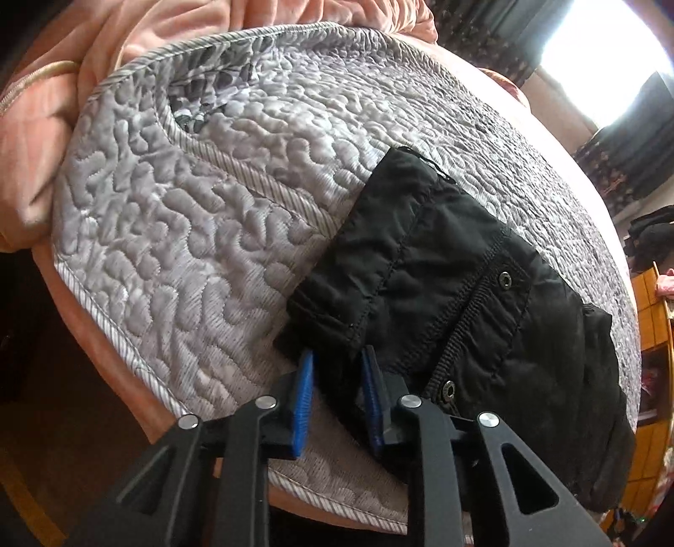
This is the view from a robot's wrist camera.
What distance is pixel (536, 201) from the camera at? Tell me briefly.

Close to 29.5 cm.

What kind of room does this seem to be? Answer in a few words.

A bedroom

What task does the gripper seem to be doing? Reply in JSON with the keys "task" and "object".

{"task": "folding or picking up clothing", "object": "black garment"}

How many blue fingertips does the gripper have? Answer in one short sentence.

The gripper has two blue fingertips.

